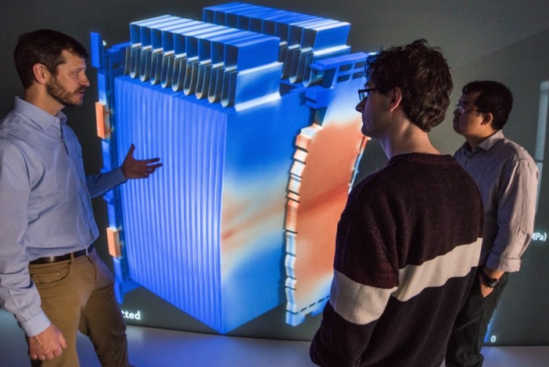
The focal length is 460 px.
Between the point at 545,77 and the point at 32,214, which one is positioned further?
the point at 545,77

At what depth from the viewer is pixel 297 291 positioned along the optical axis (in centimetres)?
231

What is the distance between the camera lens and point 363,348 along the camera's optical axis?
3.65 ft

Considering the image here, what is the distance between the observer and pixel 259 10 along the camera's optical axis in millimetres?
1982

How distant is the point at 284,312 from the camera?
247 cm

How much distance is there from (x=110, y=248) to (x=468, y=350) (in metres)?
1.77

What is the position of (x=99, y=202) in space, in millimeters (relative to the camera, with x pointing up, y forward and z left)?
(-96, 2399, 901)

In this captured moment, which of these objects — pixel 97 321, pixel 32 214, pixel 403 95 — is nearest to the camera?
pixel 403 95

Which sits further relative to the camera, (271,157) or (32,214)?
(271,157)

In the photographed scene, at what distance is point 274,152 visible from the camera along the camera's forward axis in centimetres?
201

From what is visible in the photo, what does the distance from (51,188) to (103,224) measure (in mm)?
933

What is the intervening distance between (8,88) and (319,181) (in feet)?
5.35

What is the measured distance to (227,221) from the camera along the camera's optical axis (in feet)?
6.60

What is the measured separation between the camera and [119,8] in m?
2.08

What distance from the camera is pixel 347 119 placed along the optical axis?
6.75 feet

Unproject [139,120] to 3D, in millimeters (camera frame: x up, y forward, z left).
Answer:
(280, 2071, 603)

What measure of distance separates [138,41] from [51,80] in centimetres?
57

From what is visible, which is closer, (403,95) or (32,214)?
(403,95)

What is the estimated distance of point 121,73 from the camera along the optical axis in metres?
2.08

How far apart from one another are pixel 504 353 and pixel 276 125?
1814mm

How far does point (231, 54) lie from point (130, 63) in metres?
0.56

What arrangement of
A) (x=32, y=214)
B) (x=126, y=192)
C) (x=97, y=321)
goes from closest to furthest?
1. (x=32, y=214)
2. (x=97, y=321)
3. (x=126, y=192)

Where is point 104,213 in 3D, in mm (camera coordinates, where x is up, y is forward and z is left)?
(-155, 2424, 886)
